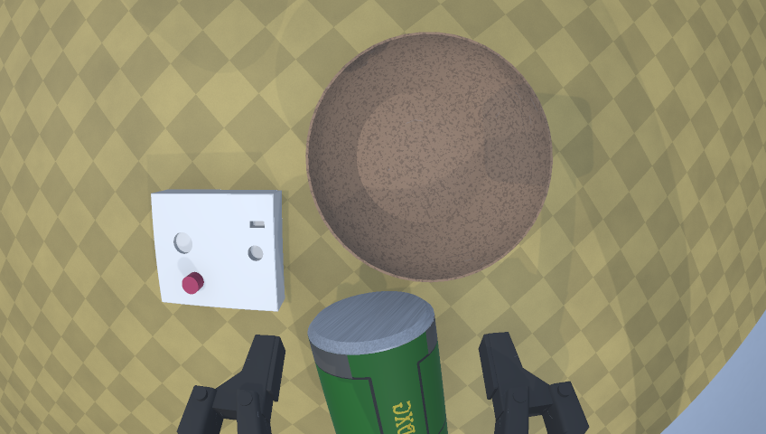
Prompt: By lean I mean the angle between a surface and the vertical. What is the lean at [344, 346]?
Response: 39 deg

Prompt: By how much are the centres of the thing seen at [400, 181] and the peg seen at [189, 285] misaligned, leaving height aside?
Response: 16.3cm

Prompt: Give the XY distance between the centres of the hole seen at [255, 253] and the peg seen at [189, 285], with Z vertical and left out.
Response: 4.7cm

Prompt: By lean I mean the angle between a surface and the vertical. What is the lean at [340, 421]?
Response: 42 deg

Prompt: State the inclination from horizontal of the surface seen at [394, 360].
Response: 16 deg

